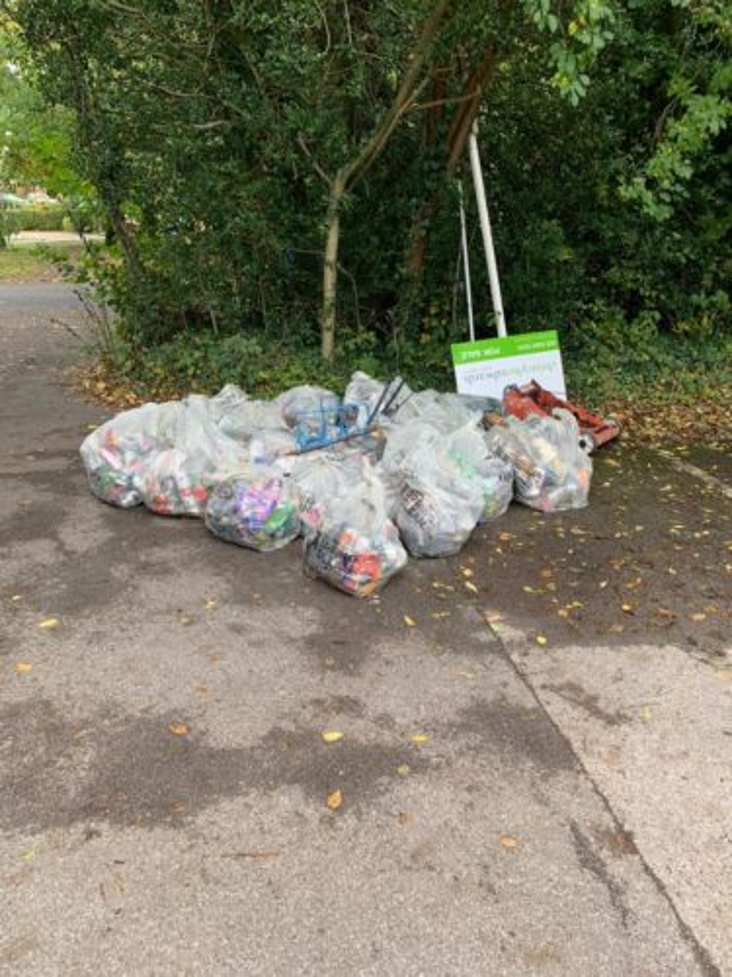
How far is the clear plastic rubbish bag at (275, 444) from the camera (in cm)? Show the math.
Edge pixels: (248, 446), (296, 446)
Real size: about 27.2 cm
Size in pixels = 296 - 248 = 48 px
Focal length: about 860 px
Distance = focal length * real size / size in pixels = 860 * 27.2 / 48 = 487.3 cm
